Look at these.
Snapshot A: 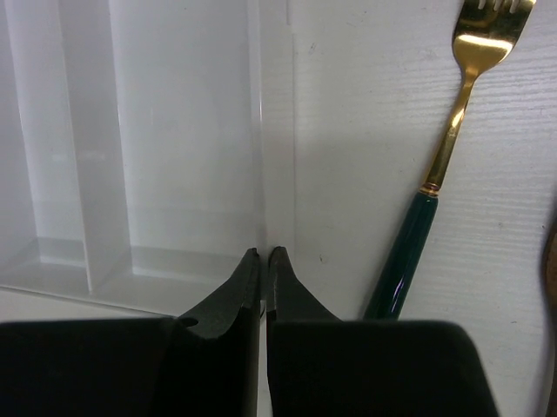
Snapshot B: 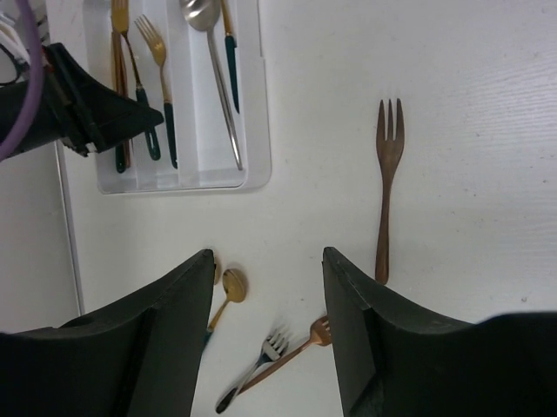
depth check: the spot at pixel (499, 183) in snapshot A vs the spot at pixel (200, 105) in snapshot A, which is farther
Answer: I'd go with the spot at pixel (200, 105) in snapshot A.
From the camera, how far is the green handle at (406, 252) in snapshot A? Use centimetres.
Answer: Somewhere near 15.5 cm.
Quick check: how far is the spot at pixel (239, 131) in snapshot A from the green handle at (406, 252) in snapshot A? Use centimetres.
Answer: Around 10.0 cm.
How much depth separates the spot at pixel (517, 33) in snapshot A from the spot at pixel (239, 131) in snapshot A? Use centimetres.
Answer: Depth difference is 4.5 cm.
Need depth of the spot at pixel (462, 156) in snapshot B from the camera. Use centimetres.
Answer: Around 27.1 cm.
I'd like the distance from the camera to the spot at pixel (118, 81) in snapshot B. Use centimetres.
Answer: 47.7 cm from the camera.
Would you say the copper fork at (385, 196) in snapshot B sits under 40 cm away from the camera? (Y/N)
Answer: Y
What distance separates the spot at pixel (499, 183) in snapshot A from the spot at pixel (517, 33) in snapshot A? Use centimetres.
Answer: Estimated: 5.8 cm.
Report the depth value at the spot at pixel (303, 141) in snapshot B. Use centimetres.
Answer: That's 34.4 cm.
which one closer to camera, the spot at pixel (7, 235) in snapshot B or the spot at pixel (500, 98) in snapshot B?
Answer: The nearer one is the spot at pixel (500, 98) in snapshot B.
